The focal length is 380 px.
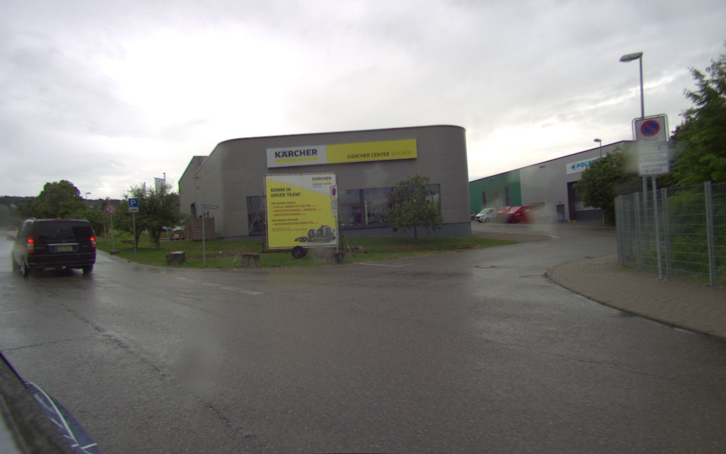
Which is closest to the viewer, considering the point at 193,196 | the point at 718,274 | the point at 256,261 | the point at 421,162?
the point at 718,274

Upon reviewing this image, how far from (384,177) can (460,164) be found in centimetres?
632

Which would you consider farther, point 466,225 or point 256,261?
point 466,225

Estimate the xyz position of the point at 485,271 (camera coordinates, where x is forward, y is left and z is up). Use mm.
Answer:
(12417, -4210, -1461)

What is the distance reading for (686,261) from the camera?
9.71m

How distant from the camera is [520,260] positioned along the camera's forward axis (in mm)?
15808

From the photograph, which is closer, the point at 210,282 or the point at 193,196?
the point at 210,282

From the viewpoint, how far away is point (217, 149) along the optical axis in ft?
104

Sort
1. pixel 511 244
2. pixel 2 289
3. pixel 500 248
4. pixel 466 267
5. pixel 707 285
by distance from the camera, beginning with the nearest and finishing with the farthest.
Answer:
1. pixel 707 285
2. pixel 2 289
3. pixel 466 267
4. pixel 500 248
5. pixel 511 244

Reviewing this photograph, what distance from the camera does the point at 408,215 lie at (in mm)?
24858

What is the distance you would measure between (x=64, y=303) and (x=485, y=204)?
6278 cm

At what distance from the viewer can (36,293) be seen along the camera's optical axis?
9.02 meters

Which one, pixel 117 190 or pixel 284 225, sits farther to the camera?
pixel 117 190

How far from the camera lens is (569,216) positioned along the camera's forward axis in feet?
154

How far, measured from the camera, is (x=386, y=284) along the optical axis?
32.4 feet

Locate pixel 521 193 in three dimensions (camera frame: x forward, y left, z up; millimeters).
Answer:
(55330, -24014, 4619)

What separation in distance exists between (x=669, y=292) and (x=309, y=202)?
47.8ft

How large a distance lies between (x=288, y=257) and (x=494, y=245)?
13.1m

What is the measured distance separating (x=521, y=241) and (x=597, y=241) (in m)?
4.55

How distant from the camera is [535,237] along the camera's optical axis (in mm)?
29573

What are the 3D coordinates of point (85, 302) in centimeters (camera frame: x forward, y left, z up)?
(779, 561, -155)

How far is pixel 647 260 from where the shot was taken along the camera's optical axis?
11787 millimetres

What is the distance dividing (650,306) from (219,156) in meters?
30.8
